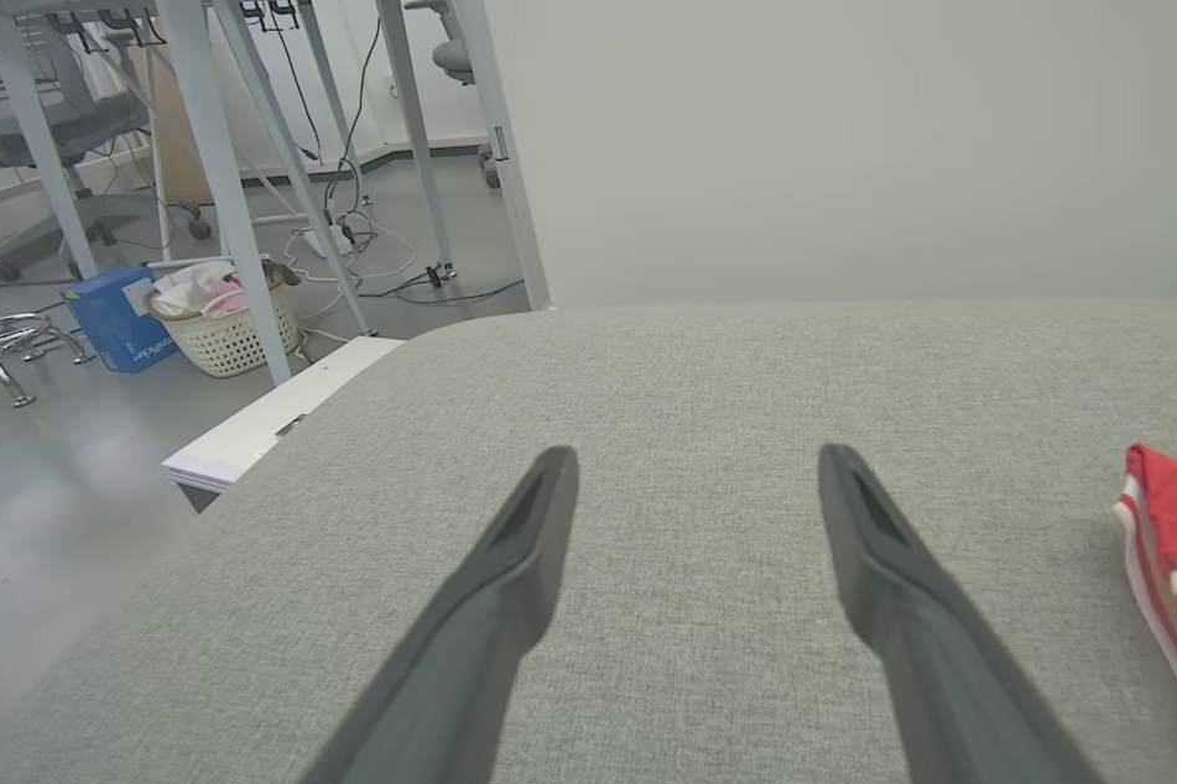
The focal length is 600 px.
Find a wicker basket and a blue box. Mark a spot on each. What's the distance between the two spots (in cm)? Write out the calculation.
Wicker basket: at (214, 338), depth ≈ 123.7 cm
Blue box: at (126, 335), depth ≈ 135.3 cm
Offset across the image ≈ 31.0 cm
Depth offset = 135.3 − 123.7 = 11.6 cm
Total distance = √(offset across the image² + depth offset²) = √(31.0² + 11.6²) = 33.1 cm
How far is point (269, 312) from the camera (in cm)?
103.9
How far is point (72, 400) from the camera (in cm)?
137.1
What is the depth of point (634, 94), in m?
0.61
